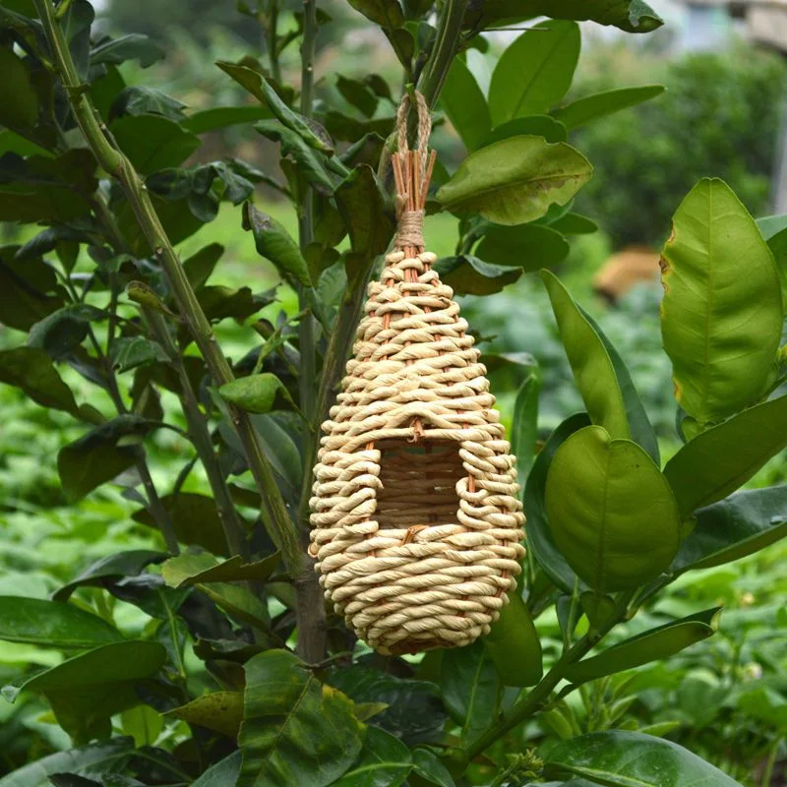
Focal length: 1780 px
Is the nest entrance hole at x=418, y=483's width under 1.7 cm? no
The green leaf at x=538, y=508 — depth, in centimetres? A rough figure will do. 79
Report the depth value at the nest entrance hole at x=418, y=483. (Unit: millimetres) 734
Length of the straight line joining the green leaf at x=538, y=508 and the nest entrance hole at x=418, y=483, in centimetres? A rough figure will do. 8
